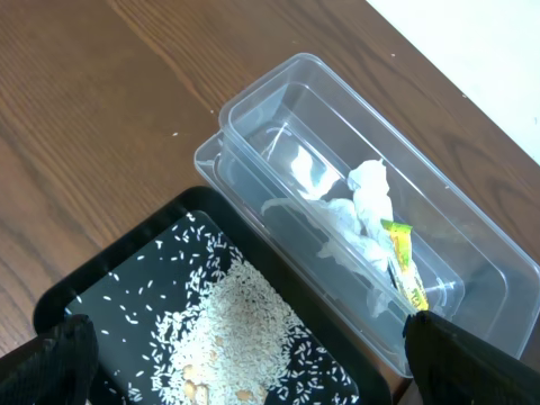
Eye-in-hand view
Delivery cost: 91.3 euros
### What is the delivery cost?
91.3 euros

### Let me know the depth of the point at column 383, row 62. Use m.
About 0.552 m

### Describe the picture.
A black tray of scattered white grains sits on a wooden surface beside a clear plastic container holding crumpled white material and a yellow-green wrapper.

### Quick one: how much further out is the black tray seen at column 111, row 294 than the point at column 435, row 378 in m?
About 0.240 m

### Compute the depth of the point at column 9, row 285 in camera coordinates. Use m.
About 0.298 m

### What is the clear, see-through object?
A plastic container

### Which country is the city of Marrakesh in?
Marrakesh is in Morocco.

### The point at column 362, row 37 and the tub seen at column 495, row 259: which is further from the camera?
The point at column 362, row 37

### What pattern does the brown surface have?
Wood grain

